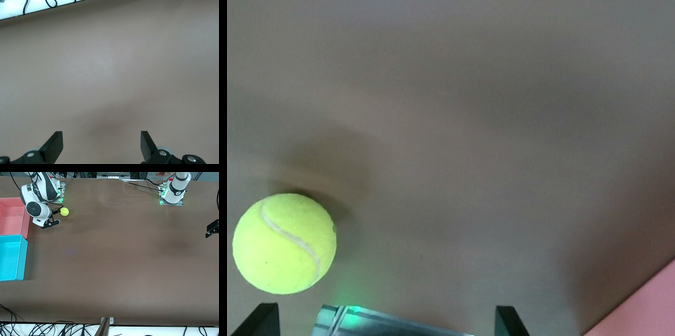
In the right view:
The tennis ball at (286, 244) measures 66 millimeters across.
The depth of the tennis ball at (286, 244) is 225 millimeters.
